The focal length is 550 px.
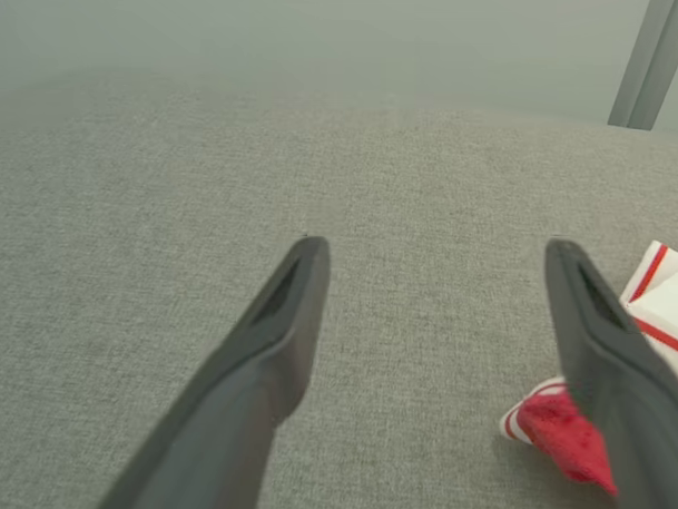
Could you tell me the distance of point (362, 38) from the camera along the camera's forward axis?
0.73 metres

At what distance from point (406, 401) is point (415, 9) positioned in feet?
2.05

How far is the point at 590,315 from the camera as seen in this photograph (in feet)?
0.26

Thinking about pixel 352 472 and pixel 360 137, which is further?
pixel 360 137

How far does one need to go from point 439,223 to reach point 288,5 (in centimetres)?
54.6

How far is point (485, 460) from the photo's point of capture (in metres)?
0.20

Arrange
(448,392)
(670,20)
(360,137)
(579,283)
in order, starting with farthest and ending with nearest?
1. (670,20)
2. (360,137)
3. (448,392)
4. (579,283)

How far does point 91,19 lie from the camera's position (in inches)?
30.68

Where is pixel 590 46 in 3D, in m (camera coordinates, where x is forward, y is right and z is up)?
(0.691, 0.344, 0.287)

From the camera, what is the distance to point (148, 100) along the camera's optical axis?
0.42 m

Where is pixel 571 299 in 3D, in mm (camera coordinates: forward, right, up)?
(84, 37, -7)

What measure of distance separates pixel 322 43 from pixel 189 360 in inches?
24.54

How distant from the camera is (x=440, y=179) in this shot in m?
0.34

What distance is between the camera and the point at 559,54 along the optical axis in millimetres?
703

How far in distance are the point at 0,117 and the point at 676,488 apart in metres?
0.46

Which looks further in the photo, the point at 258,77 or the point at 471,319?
the point at 258,77

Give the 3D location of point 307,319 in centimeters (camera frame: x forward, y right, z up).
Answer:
(9.0, -0.5, -1.0)

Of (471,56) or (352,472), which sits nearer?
(352,472)

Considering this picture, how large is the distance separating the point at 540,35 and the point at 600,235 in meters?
0.50

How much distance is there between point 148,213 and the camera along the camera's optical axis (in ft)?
0.98

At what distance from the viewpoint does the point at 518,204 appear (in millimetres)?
317

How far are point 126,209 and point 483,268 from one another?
18.9 cm

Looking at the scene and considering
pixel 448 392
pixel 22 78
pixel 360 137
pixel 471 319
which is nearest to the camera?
pixel 448 392
